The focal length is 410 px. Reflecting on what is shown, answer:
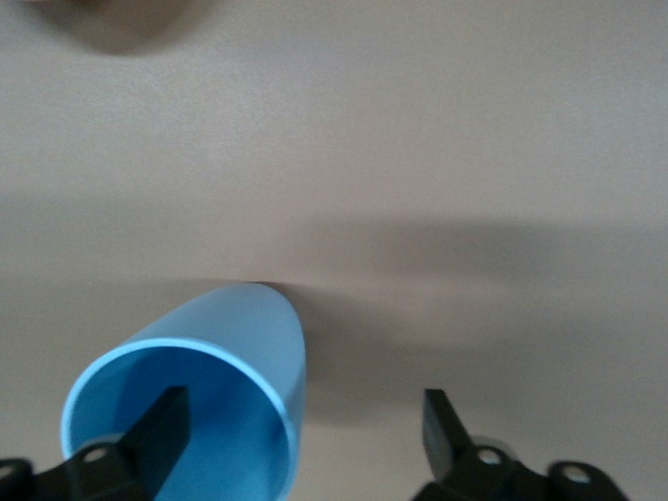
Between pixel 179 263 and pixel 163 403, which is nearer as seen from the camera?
pixel 163 403

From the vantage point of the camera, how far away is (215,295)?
0.19 metres

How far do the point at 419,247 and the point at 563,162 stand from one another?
8.6cm

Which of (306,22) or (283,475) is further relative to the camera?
(306,22)

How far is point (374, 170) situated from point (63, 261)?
185 mm

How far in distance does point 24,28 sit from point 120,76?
52 mm

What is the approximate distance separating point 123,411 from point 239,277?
3.60 inches

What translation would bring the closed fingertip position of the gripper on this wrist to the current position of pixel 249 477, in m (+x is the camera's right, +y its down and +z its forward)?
(-0.023, 0.029, -0.006)

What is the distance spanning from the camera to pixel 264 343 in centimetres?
14.9

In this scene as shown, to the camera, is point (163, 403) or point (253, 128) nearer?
point (163, 403)

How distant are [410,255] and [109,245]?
0.17m

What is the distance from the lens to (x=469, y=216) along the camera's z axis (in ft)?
0.71

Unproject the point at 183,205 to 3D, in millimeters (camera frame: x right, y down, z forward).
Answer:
(-84, -26, 222)

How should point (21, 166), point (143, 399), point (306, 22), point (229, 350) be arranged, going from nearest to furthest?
point (229, 350) < point (143, 399) < point (306, 22) < point (21, 166)

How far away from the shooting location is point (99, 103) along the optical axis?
212 mm

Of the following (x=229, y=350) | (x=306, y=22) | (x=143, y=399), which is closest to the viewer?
(x=229, y=350)

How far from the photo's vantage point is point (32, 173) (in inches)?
8.71

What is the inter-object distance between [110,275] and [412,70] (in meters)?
0.20

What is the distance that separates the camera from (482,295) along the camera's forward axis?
22.6 centimetres

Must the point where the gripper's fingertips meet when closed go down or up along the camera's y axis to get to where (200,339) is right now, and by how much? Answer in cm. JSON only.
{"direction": "up", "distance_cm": 3.2}

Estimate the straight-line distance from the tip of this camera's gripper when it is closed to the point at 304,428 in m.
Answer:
0.10

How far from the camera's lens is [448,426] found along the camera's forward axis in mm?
120

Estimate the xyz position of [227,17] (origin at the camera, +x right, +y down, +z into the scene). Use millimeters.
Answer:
(-55, -118, 201)

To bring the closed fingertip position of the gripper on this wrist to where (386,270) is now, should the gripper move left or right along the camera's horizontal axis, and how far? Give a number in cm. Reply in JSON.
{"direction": "right", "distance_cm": 3.9}

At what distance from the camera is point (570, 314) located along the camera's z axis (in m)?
0.23

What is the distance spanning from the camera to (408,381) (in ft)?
0.78

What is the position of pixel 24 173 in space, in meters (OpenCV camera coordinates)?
(-0.173, -0.043, 0.221)
